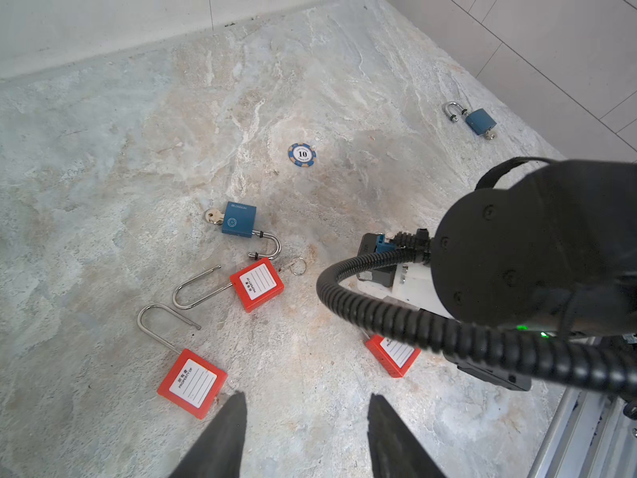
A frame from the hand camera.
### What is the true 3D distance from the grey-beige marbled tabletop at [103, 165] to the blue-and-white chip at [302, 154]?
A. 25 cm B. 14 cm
A. 25 cm

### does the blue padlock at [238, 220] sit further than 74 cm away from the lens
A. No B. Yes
A. No

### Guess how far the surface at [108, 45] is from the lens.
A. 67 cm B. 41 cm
B. 41 cm

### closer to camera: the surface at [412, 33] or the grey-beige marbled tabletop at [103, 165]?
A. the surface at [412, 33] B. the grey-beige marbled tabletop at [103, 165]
B. the grey-beige marbled tabletop at [103, 165]

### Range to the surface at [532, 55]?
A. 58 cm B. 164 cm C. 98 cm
A. 58 cm

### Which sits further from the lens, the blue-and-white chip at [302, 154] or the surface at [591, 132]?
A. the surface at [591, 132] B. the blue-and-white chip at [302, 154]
A. the surface at [591, 132]

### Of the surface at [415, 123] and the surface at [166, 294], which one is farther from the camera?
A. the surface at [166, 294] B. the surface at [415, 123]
B. the surface at [415, 123]

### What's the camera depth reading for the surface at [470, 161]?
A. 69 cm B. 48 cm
B. 48 cm

